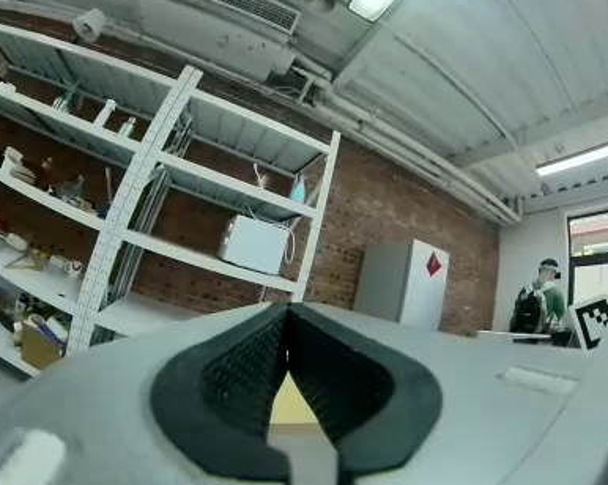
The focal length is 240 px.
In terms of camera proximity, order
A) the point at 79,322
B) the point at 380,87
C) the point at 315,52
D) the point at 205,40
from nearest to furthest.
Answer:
1. the point at 79,322
2. the point at 205,40
3. the point at 315,52
4. the point at 380,87

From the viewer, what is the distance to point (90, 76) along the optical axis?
3.011 ft

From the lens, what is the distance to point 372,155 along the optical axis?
235.8cm

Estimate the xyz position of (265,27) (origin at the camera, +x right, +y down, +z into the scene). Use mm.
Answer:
(-241, -1456, 1187)

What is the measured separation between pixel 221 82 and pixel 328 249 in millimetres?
1764

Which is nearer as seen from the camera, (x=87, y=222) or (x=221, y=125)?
(x=87, y=222)

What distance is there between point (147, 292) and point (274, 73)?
1969 mm

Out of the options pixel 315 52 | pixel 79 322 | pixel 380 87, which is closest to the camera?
pixel 79 322

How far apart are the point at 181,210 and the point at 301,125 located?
129.7 centimetres

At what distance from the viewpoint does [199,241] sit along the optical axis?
1644 millimetres

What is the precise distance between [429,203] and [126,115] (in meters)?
3.244

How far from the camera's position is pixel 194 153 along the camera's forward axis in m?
1.591

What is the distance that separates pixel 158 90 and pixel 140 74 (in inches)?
6.02

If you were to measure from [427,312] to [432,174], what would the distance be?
5.220 ft

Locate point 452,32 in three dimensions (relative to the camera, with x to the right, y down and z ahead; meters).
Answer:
(1.104, -1.379, 1.111)

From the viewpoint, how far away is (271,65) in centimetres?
149.1

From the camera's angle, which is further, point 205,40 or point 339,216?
point 339,216

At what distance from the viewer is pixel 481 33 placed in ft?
3.405

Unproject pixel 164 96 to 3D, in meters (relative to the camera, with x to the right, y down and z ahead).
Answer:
(-0.832, -0.837, 1.086)

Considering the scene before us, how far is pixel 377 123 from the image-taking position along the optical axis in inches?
73.17

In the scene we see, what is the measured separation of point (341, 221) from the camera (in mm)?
2180

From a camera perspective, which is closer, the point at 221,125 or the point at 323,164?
the point at 221,125

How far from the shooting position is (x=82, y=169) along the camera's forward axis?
1224 millimetres
